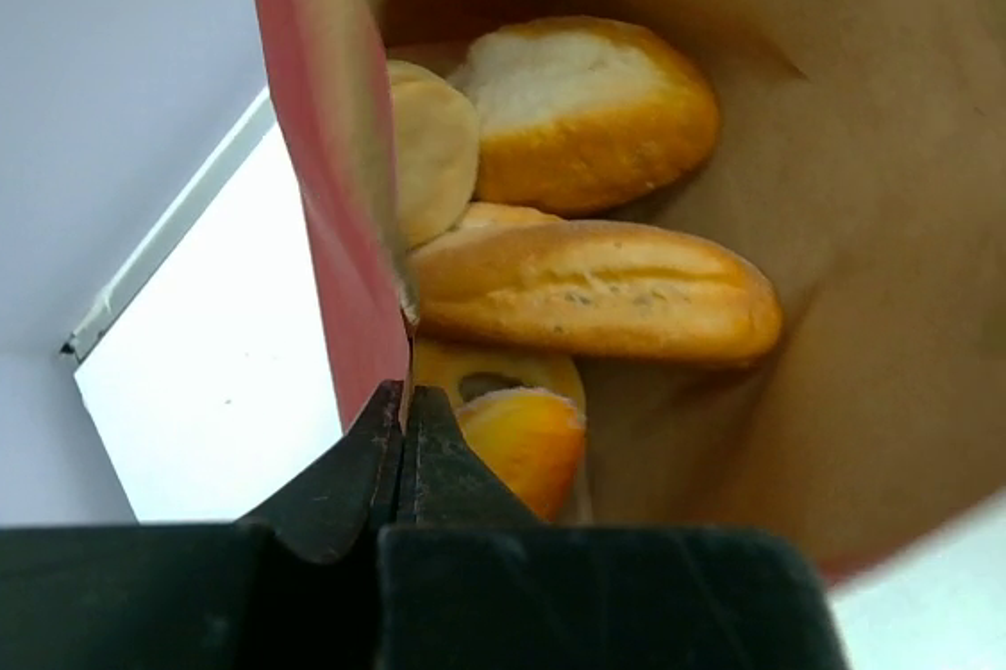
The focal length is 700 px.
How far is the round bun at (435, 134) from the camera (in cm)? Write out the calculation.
Physical size ≈ 6.6 cm
Opposite edges: (431, 73), (442, 231)
Size in the image = sqrt((442 - 431)^2 + (231 - 73)^2) = 158 px
Distance from the camera = focal length * physical size / size in the image = 700 * 6.6 / 158 = 29.2 cm
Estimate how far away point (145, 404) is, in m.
0.543
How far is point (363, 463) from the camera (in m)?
0.098
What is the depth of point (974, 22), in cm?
24.6
